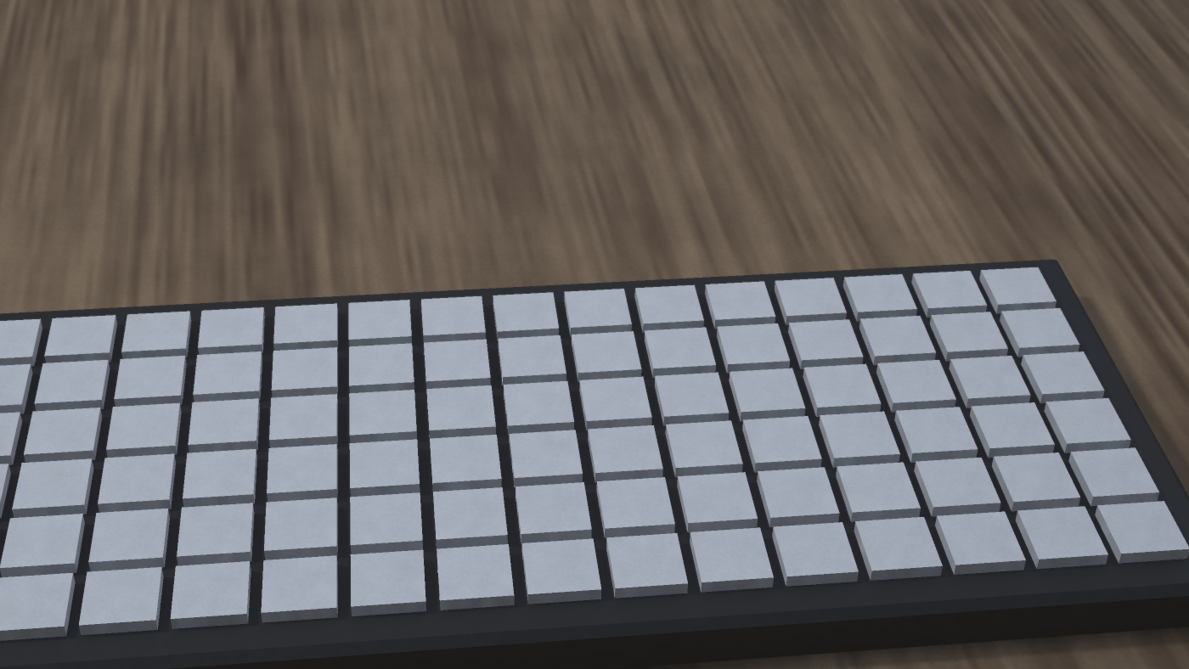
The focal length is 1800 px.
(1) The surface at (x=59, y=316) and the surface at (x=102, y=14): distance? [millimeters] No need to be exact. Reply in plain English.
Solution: As the crow flies, the surface at (x=59, y=316) to the surface at (x=102, y=14) is 201mm.
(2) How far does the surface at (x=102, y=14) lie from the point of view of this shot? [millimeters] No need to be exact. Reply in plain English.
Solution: Relative to the camera, the surface at (x=102, y=14) sits at a depth of 638mm.
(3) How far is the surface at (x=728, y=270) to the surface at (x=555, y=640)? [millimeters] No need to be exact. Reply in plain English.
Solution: The distance of the surface at (x=728, y=270) from the surface at (x=555, y=640) is about 164mm.
